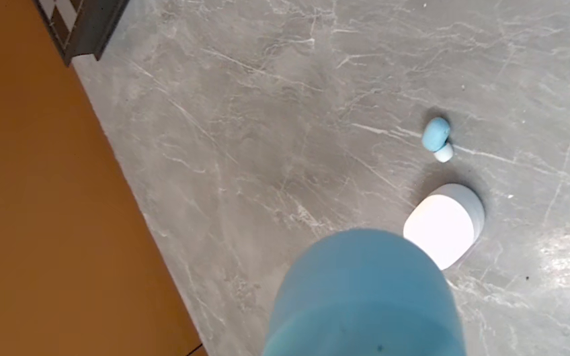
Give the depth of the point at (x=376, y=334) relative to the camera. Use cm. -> 8 centimeters
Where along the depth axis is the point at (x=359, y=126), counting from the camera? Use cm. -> 33 centimeters
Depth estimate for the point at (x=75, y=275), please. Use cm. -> 69 centimeters
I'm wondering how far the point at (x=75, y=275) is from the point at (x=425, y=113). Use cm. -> 57 centimeters
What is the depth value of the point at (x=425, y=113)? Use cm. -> 29 centimeters
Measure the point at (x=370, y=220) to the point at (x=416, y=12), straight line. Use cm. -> 16 centimeters
